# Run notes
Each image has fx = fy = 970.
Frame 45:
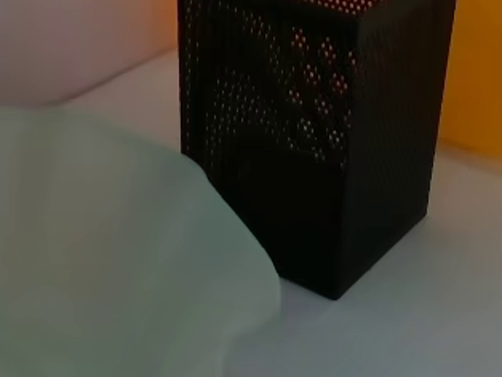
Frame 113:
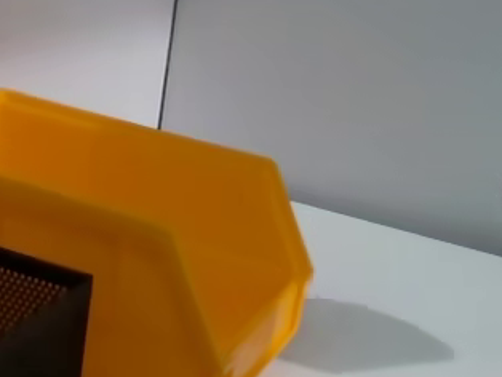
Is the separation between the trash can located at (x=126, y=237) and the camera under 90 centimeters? yes
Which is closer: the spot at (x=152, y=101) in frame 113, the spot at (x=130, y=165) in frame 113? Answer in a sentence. The nearer to the camera, of the spot at (x=152, y=101) in frame 113 and the spot at (x=130, y=165) in frame 113, is the spot at (x=130, y=165) in frame 113.
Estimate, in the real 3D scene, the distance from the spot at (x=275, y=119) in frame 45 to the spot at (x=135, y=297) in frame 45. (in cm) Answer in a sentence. The distance from the spot at (x=275, y=119) in frame 45 to the spot at (x=135, y=297) in frame 45 is 7.4 centimeters.
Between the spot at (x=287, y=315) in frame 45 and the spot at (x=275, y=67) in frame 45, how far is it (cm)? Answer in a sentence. The 3D distance between the spot at (x=275, y=67) in frame 45 and the spot at (x=287, y=315) in frame 45 comes to 8.8 centimeters.
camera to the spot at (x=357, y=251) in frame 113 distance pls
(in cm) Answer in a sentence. Measured from the camera, the spot at (x=357, y=251) in frame 113 is 79.0 centimeters away.
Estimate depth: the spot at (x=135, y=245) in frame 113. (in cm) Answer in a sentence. The distance between the lens and the spot at (x=135, y=245) in frame 113 is 44.7 centimeters.
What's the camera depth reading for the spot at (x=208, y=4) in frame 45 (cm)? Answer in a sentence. The picture puts the spot at (x=208, y=4) in frame 45 at a depth of 31.8 centimeters.
